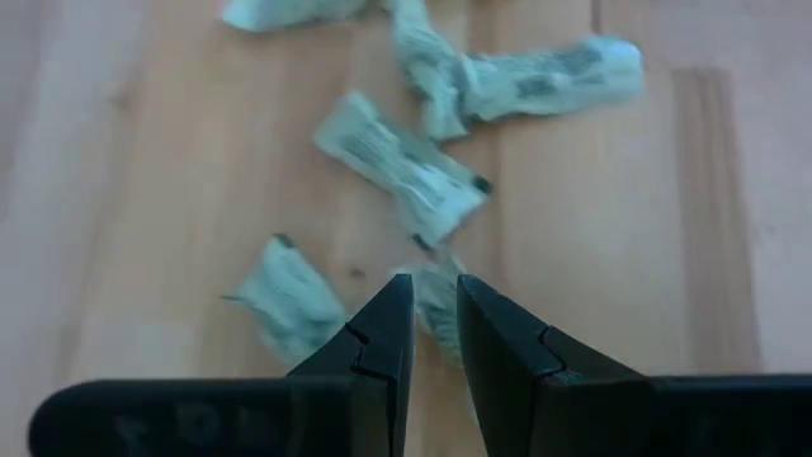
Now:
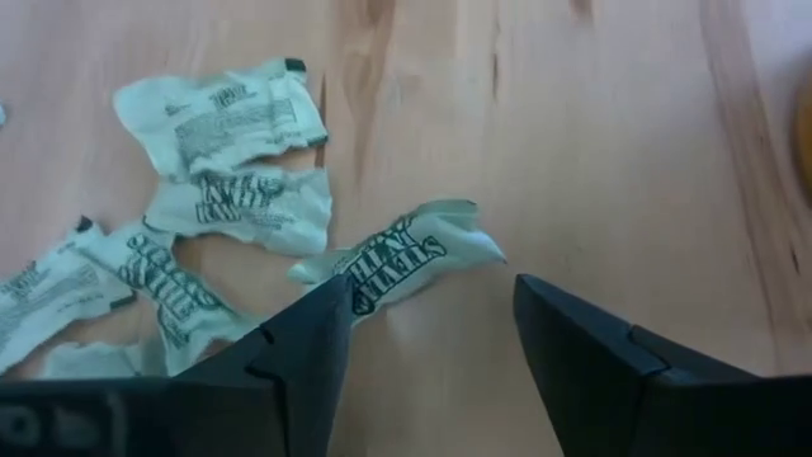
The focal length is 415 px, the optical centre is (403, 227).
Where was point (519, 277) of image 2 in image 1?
on the gripper
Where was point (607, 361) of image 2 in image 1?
on the gripper
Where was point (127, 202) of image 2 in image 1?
out of view
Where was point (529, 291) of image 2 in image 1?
on the gripper
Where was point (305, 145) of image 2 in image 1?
out of view
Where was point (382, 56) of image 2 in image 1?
out of view
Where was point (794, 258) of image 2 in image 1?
out of view
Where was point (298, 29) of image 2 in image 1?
out of view
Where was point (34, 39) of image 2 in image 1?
out of view
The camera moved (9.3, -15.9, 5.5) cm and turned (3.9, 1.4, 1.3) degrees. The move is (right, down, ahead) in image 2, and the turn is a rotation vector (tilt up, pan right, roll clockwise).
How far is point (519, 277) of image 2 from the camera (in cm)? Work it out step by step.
Match in image 1: it moves with the camera, so can't triangulate
Depth by eye ~ 10.3 cm
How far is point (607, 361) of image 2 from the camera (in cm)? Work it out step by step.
Match in image 1: it moves with the camera, so can't triangulate
Depth by eye ~ 6.6 cm
